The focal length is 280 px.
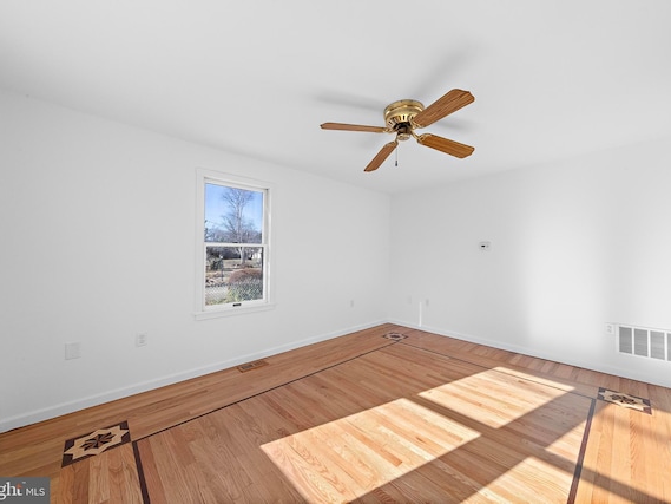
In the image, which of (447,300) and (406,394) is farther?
(447,300)

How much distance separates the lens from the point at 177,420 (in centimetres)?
223

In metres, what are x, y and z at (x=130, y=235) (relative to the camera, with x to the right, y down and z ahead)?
(-1.87, -0.15, 2.64)

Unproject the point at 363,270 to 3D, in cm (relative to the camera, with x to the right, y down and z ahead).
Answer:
(51, 33, 491)

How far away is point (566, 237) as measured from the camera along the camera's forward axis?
3.27m

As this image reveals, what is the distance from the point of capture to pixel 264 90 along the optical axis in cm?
205

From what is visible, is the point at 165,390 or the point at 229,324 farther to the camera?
the point at 229,324

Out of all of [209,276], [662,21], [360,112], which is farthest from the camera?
[209,276]

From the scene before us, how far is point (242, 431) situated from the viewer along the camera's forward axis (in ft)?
6.85

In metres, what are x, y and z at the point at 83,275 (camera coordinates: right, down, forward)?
(-2.10, 0.20, 2.42)

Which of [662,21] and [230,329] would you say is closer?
[662,21]

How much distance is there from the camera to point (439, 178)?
4.18 meters

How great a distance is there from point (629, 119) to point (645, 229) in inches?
47.6

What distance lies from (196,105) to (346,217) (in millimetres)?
2702

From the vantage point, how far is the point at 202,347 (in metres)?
3.08

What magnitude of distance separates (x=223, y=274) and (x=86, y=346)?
131 centimetres

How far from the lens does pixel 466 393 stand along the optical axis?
2.61 meters

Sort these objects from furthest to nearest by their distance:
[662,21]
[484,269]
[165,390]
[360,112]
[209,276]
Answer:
[484,269], [209,276], [165,390], [360,112], [662,21]

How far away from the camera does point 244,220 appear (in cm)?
353

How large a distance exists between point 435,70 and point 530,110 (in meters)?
1.05

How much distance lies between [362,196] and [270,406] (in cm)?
348

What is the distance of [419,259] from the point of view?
4.82 metres

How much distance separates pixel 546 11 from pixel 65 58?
2714 mm
